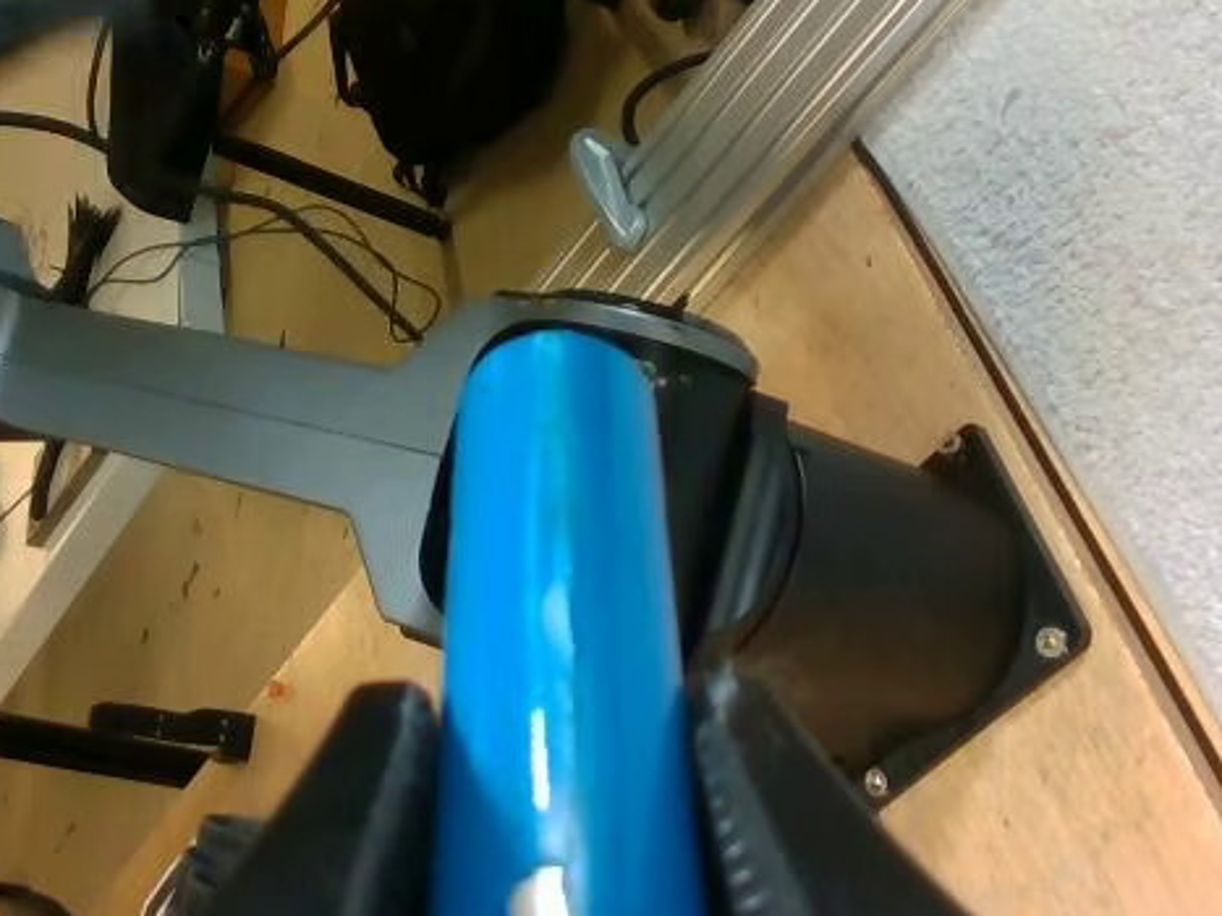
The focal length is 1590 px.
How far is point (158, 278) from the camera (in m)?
1.140
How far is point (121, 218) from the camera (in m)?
1.266
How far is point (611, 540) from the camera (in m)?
0.115
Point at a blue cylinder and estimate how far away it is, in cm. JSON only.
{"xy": [563, 830], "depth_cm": 9.2}
